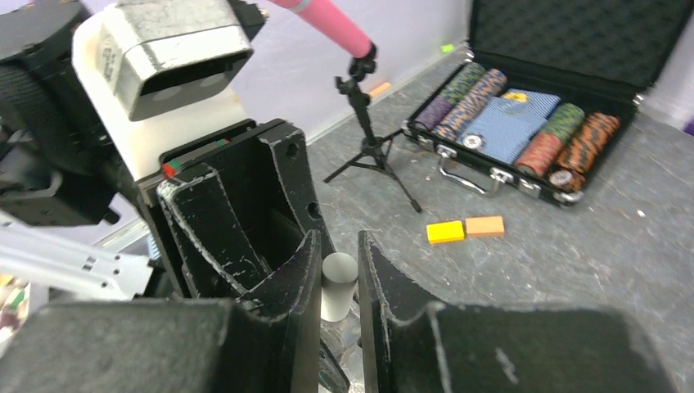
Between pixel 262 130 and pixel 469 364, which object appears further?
pixel 262 130

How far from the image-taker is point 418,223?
55.0 cm

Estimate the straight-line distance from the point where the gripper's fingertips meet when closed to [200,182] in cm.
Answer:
6.0

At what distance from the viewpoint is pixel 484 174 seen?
56.0 centimetres

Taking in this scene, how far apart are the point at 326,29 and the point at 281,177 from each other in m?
0.293

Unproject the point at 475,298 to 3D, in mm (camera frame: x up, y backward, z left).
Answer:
(-132, -462, -171)

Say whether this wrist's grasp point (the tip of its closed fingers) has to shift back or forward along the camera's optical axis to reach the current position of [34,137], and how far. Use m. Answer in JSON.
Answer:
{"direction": "forward", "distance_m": 0.028}

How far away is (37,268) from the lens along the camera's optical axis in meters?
0.378

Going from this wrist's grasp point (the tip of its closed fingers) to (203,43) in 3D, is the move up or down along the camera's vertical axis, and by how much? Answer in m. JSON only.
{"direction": "up", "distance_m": 0.066}

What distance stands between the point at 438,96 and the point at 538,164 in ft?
0.724

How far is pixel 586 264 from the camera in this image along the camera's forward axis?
1.459 feet

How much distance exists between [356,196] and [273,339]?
569mm

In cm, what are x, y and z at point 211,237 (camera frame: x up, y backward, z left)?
(-1.6, -14.2, 5.4)

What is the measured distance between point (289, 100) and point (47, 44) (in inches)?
23.67

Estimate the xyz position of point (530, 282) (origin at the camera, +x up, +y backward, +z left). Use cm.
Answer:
(-11.0, -45.3, -23.9)

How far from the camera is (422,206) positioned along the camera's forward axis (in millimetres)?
564

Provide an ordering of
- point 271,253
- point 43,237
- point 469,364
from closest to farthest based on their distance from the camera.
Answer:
point 469,364 → point 271,253 → point 43,237

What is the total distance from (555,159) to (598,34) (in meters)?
0.194

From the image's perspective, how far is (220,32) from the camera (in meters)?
0.117

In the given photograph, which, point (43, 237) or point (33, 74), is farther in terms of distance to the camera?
point (43, 237)

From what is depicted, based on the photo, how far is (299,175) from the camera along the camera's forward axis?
172 mm

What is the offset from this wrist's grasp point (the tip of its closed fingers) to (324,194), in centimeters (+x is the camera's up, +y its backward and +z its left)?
(2.3, -48.9, 3.6)

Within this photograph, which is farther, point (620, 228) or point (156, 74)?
point (620, 228)

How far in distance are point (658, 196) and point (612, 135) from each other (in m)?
0.100

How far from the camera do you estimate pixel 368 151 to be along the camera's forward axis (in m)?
0.576

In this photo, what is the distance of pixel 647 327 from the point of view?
391mm

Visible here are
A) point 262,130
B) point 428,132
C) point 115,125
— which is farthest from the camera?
point 428,132
